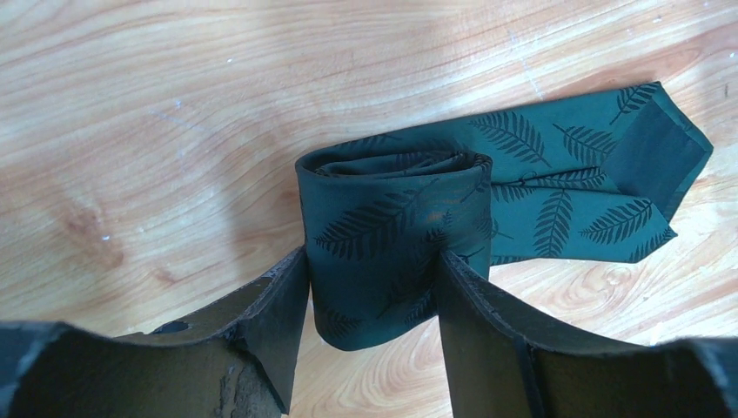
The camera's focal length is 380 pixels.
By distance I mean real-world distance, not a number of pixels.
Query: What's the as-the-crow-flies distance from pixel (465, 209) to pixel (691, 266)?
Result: 17 cm
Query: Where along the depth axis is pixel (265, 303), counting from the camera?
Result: 9 cm
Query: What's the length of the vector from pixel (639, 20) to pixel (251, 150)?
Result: 18 cm
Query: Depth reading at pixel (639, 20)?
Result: 17 cm
